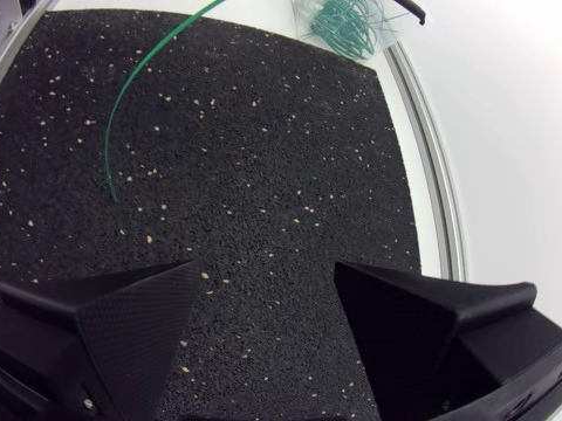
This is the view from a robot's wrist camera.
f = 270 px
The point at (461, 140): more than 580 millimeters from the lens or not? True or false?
False.

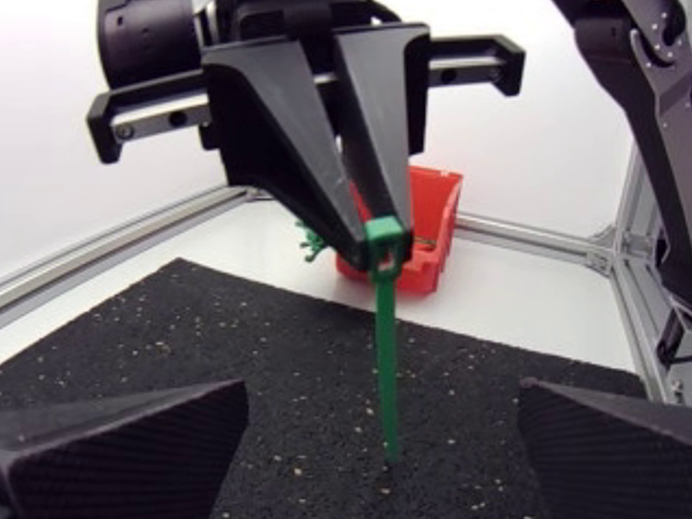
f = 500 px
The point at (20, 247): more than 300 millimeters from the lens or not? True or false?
True.

